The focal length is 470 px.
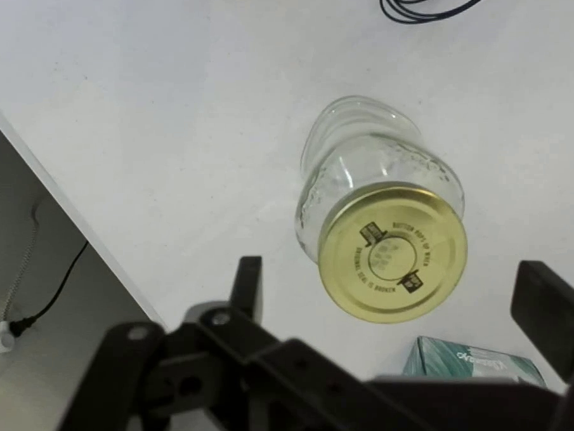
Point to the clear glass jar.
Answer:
(378, 160)

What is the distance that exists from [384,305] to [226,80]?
0.22 meters

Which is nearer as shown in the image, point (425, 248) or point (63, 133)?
point (425, 248)

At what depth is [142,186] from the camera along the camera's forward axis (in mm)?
390

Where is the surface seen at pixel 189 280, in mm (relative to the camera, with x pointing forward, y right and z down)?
(425, -88, 59)

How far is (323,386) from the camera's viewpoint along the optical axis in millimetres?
85

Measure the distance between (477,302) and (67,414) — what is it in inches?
15.46

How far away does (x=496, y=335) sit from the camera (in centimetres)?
42.7

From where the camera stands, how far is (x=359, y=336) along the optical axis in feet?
1.44

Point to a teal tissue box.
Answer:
(464, 362)

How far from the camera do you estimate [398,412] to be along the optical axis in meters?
0.07

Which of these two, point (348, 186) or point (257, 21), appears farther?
point (257, 21)

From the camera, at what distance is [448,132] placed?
0.35m

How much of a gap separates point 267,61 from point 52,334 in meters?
0.69

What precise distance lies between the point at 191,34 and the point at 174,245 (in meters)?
0.17

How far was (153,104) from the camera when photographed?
1.186 ft

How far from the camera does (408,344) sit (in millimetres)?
439

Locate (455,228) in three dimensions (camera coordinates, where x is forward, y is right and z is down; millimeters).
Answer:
(193, 71, 5)

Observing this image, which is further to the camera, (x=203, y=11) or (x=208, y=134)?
(x=208, y=134)
